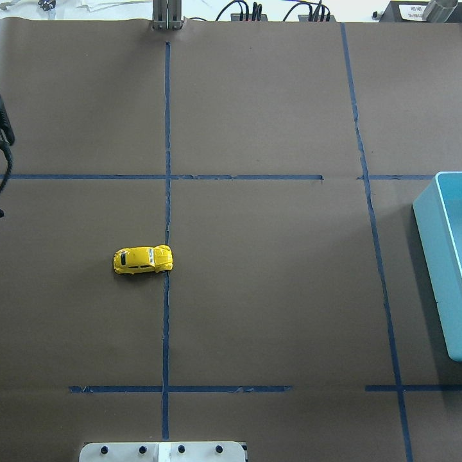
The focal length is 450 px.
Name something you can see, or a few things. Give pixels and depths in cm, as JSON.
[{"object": "aluminium frame post", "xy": [167, 15], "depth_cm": 99.0}]
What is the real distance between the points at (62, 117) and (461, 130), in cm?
83.8
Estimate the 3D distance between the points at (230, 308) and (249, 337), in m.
0.060
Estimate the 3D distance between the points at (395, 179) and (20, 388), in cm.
80.3
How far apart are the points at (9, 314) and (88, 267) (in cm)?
15.9
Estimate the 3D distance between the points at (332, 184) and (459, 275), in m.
0.277
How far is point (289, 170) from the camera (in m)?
0.903
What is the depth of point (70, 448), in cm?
72.2
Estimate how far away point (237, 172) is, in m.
0.901
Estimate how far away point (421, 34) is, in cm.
103.0
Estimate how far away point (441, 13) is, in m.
1.077
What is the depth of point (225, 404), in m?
0.750
